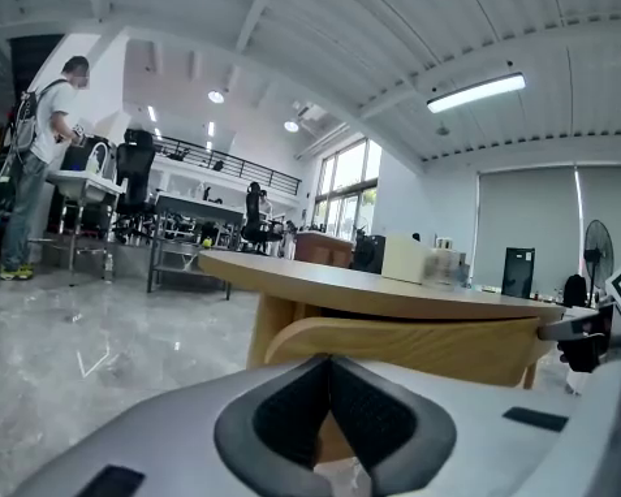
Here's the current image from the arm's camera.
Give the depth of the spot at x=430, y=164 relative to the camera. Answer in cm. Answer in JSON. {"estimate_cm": 360.4}
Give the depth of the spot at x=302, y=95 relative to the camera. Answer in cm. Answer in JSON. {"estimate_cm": 237.3}
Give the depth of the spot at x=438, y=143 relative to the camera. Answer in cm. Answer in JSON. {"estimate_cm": 299.5}
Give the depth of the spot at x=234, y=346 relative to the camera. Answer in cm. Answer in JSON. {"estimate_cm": 87.1}
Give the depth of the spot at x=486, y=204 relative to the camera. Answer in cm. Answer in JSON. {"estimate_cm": 272.3}
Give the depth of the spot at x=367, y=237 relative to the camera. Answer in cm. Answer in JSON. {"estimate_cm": 386.7}
